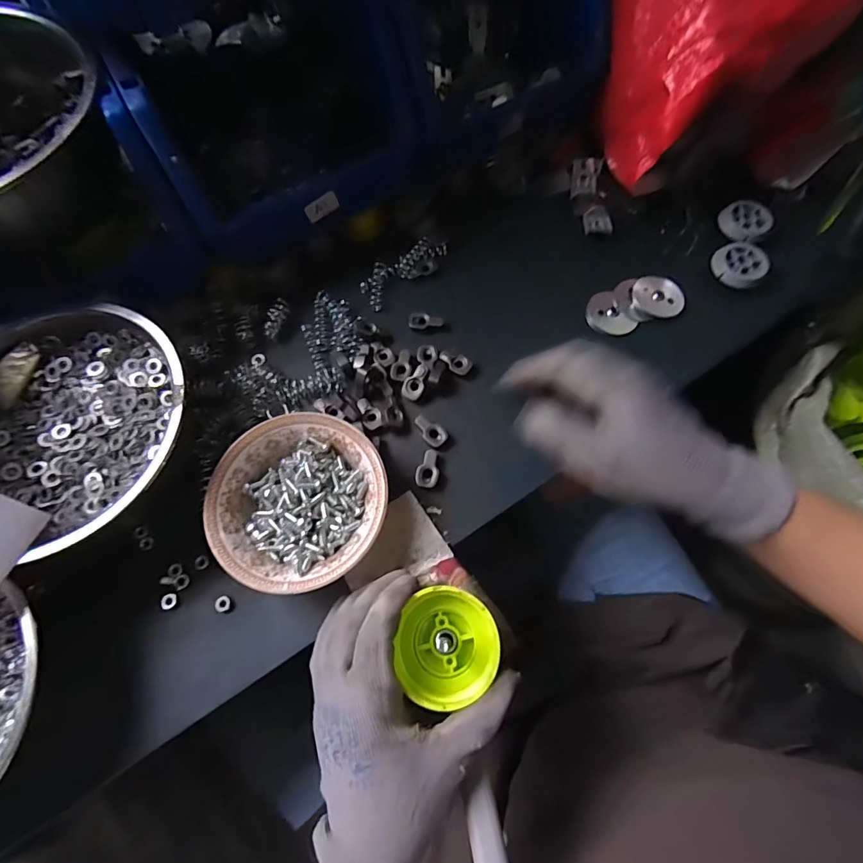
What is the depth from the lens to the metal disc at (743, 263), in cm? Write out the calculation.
Edges: (709, 265), (771, 265)
Actual span parallel to the image plane: about 5.6 cm
Span in pixels = 771 - 709 = 62 px
Focal length: about 450 px
Distance = focal length * actual span / span in pixels = 450 * 5.6 / 62 = 40.6 cm
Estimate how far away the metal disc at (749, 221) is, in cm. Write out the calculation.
Edges: (716, 220), (774, 220)
Actual span parallel to the image plane: about 5.5 cm
Span in pixels = 774 - 716 = 58 px
Distance = focal length * actual span / span in pixels = 450 * 5.5 / 58 = 42.7 cm
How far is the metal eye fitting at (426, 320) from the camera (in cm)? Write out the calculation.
Edges: (408, 321), (445, 321)
Actual span parallel to the image plane: about 3.4 cm
Span in pixels = 445 - 408 = 37 px
Distance = focal length * actual span / span in pixels = 450 * 3.4 / 37 = 41.4 cm
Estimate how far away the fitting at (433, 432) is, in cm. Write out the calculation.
Edges: (416, 416), (445, 445)
Actual span parallel to the image plane: about 3.3 cm
Span in pixels = sqrt((445 - 416)^2 + (445 - 416)^2) = 41 px
Distance = focal length * actual span / span in pixels = 450 * 3.3 / 41 = 36.2 cm
